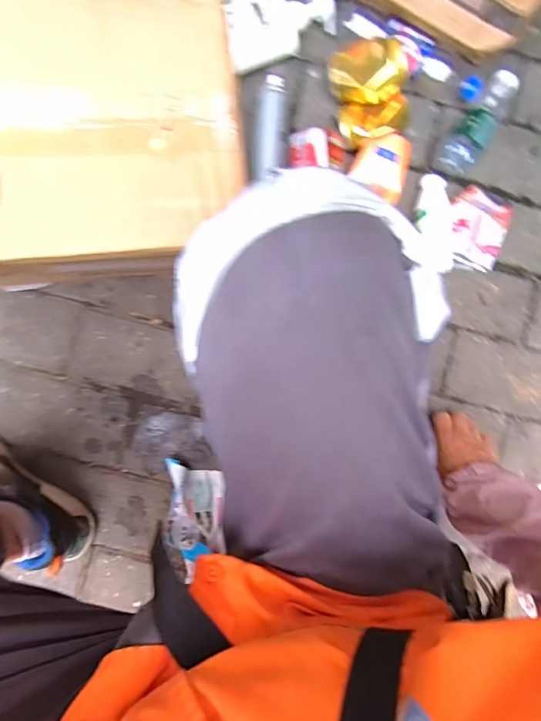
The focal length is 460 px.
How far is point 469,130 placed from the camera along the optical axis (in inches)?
26.86

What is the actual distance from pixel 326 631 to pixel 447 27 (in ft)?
2.516

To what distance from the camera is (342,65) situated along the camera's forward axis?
2.234ft

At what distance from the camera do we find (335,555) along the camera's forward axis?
1.054 feet

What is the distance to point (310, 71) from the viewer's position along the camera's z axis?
28.53 inches

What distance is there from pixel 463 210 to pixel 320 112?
0.265 meters

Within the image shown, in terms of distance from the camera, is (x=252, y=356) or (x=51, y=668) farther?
(x=51, y=668)

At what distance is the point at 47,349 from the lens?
0.684 metres

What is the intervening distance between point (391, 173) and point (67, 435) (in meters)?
0.625

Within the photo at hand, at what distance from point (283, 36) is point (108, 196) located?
0.469 meters

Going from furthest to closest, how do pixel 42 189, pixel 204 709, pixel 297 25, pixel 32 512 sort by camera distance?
pixel 297 25
pixel 32 512
pixel 42 189
pixel 204 709

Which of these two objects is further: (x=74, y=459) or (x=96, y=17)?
(x=74, y=459)

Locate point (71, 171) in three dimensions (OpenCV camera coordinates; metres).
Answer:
(-0.153, -0.146, 0.356)

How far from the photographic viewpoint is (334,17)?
27.35 inches

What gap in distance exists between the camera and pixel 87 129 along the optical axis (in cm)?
36.0

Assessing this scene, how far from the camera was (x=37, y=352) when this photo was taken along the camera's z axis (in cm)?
68.3

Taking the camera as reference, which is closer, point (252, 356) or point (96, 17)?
point (252, 356)

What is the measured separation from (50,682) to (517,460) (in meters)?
0.697

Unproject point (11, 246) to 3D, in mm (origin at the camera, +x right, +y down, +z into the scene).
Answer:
(-191, -84, 340)

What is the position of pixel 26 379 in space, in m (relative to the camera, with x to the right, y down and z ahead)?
(-0.360, 0.028, 0.683)

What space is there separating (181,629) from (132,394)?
45.2cm

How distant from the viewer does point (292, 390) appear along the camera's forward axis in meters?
0.254

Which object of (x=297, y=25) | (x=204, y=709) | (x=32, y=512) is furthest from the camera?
(x=297, y=25)
